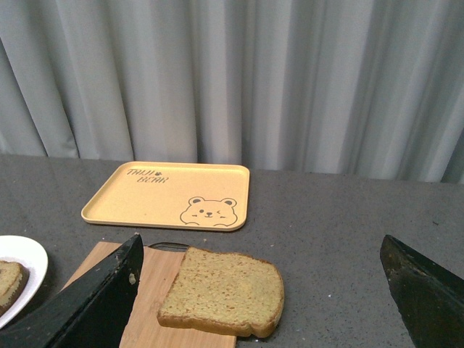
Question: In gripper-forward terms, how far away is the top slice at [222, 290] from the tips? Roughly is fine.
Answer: ~0.17 m

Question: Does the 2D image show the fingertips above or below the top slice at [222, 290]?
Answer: Above

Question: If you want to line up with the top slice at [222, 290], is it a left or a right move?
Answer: Left

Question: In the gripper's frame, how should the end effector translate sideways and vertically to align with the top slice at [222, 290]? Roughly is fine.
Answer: 0.02 m to the left / 0.24 m down

